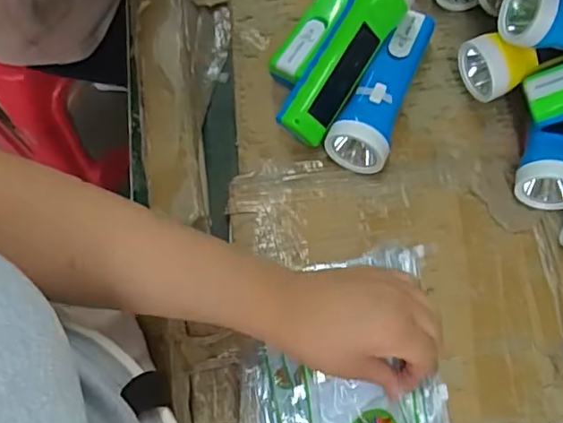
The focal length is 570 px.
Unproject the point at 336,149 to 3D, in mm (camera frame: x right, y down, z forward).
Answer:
(47, -53, 483)

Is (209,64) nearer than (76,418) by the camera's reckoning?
No

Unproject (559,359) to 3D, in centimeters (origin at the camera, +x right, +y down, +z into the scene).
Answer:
(21.8, 11.6, 43.3)

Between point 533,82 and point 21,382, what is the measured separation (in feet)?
1.400

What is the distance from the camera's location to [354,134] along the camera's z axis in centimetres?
46.2

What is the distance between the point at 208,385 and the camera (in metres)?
0.435

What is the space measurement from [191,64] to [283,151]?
4.80 inches

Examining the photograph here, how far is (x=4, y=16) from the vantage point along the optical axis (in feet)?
2.270

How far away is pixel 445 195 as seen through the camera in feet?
1.605

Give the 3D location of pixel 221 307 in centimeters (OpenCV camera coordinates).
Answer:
(-3.7, 5.9, 35.5)

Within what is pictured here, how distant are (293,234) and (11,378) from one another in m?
0.320

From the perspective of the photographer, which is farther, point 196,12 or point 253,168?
point 196,12

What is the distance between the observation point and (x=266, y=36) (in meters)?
0.563

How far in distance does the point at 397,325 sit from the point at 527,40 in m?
0.245

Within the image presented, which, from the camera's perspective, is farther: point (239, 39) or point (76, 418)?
point (239, 39)

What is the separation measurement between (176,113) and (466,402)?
340mm

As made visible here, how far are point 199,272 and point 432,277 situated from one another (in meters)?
0.211

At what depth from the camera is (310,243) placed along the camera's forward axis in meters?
0.479

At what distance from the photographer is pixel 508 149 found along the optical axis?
506mm

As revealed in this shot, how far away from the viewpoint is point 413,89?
529mm

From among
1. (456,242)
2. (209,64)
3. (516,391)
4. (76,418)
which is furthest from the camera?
(209,64)

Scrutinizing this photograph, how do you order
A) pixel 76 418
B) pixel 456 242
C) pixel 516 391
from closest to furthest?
pixel 76 418 → pixel 516 391 → pixel 456 242

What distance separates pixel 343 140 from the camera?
47.5cm
